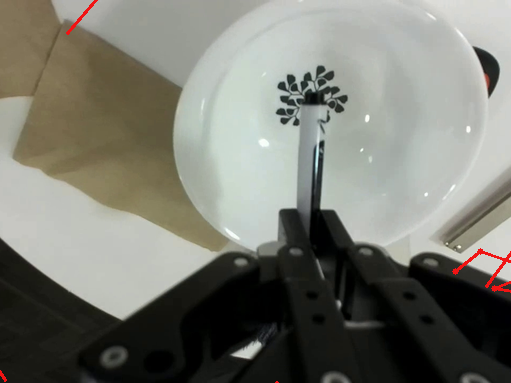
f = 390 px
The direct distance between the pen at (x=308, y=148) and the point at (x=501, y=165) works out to 19.6 centimeters.
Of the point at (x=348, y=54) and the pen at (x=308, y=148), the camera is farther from the point at (x=348, y=54).
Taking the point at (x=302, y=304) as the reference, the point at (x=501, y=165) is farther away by 18.8 centimeters.
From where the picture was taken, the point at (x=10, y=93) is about 22.7 centimeters away.
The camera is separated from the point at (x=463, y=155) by 20.0 centimeters.
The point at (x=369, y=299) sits 10.9 centimeters from the camera.
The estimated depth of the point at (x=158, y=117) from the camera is 24.3 centimeters.
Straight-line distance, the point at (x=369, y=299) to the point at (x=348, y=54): 14.4 centimeters.
